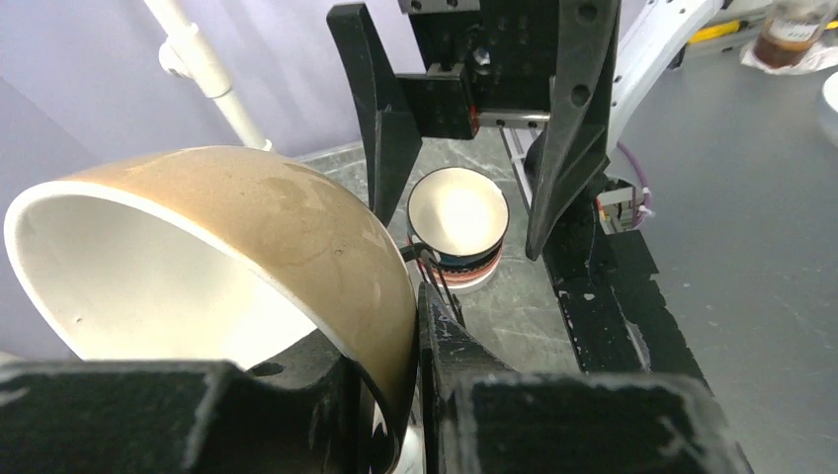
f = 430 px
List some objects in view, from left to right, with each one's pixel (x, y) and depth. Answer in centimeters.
1. white pipe: [185, 52]; 41.3 cm
2. glass jar: [792, 28]; 60.4 cm

